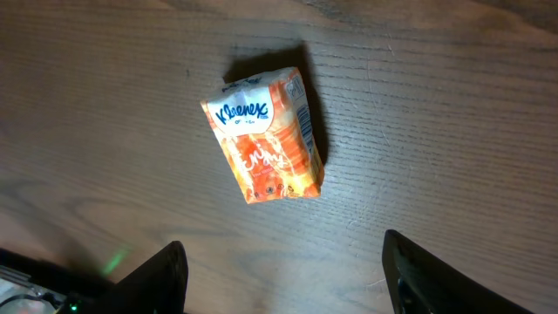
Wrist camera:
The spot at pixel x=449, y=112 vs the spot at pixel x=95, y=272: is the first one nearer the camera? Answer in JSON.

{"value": true}

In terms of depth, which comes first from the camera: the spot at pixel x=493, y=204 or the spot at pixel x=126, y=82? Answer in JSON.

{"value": "spot at pixel x=493, y=204"}

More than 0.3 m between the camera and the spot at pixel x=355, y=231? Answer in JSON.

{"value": false}

